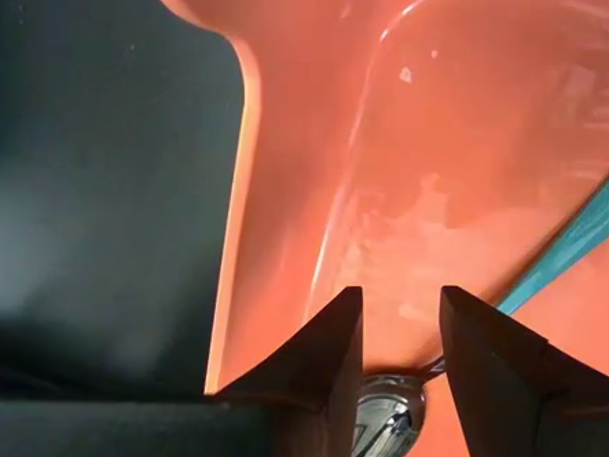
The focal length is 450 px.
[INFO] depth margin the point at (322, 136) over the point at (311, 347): 5.3 cm.
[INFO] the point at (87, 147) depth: 15.6 cm.
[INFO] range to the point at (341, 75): 11.8 cm.
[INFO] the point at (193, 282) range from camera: 17.1 cm.
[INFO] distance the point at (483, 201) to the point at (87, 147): 12.8 cm.
